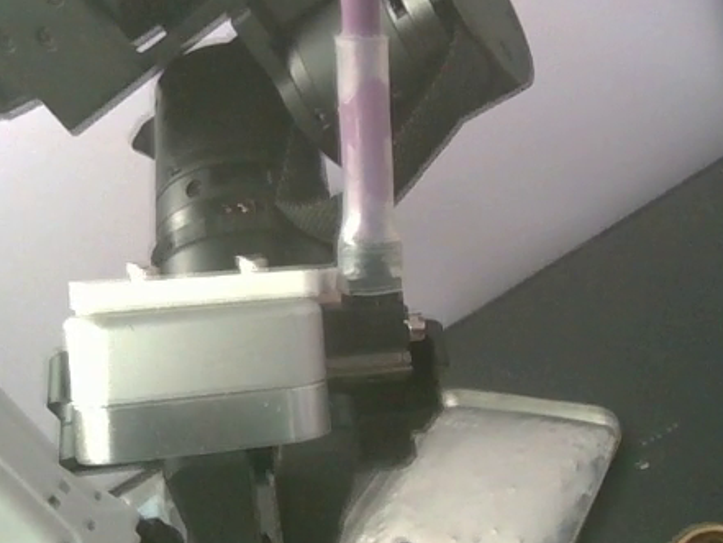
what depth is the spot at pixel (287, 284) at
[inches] 4.8 in
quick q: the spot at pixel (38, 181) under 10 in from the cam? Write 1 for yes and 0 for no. 0
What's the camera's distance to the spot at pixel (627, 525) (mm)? 462 mm
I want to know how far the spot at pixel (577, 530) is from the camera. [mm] 468 mm
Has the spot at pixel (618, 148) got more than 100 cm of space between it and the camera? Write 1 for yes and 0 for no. 0
